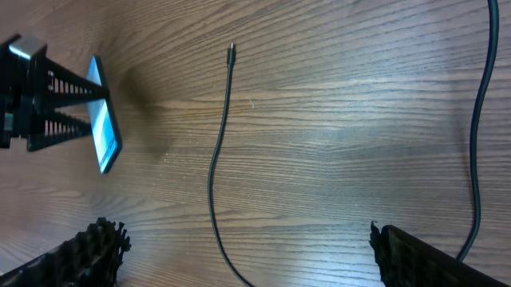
Operator: left or right to line up w/ the phone?
Robot: left
Operator: How far should the end effector advance along its axis to be level with the phone, in centimetres?
Robot: 23.6
